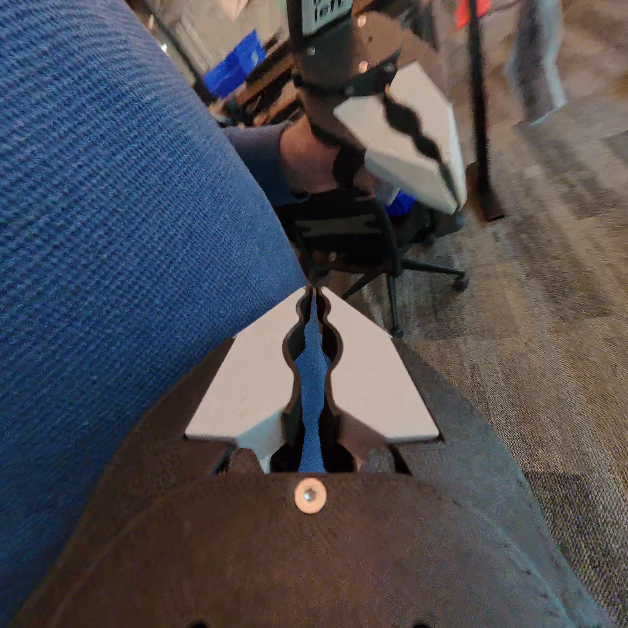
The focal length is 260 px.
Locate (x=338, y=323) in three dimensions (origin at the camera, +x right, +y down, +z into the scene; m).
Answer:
(0.009, 0.004, 0.103)

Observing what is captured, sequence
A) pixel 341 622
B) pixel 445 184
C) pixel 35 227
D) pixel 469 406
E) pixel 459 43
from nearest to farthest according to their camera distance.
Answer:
1. pixel 341 622
2. pixel 469 406
3. pixel 35 227
4. pixel 445 184
5. pixel 459 43

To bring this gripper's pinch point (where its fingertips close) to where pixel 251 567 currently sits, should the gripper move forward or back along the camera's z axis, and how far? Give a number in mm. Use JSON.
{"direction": "back", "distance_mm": 111}

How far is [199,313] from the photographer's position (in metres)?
0.146

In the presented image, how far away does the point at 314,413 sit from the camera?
219 mm

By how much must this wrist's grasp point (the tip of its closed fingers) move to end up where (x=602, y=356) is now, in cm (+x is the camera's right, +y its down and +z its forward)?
(96.4, 15.6, 72.7)

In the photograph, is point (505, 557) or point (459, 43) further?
point (459, 43)

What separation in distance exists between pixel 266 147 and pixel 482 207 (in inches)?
62.03

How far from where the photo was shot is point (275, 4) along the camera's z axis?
3376mm

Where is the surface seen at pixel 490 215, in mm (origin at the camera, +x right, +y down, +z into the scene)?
(922, -516, 1378)

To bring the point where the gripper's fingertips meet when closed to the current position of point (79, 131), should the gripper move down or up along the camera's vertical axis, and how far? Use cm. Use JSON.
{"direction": "up", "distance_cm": 6.1}

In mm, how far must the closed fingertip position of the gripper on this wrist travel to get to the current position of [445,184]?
98

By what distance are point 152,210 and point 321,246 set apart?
39.60 inches

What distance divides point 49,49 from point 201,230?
8.4 cm

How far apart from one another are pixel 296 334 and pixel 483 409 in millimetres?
1123

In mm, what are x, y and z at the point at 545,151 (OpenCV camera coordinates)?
(1282, -899, 1462)

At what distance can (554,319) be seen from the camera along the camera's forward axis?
100.8 centimetres

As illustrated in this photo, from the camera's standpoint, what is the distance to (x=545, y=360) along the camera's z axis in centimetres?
95.2

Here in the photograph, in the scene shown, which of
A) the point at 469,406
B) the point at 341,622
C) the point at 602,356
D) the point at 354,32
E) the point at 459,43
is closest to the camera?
the point at 341,622

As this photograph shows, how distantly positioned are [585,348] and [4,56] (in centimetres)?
135.1

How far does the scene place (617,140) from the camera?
4.198 feet

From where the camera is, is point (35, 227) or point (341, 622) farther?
point (35, 227)

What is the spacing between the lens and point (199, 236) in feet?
0.484

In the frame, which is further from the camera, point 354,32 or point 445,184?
point 354,32

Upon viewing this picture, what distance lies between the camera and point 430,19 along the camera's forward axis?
6.891 feet

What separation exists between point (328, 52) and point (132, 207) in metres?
0.174

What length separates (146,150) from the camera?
132 millimetres
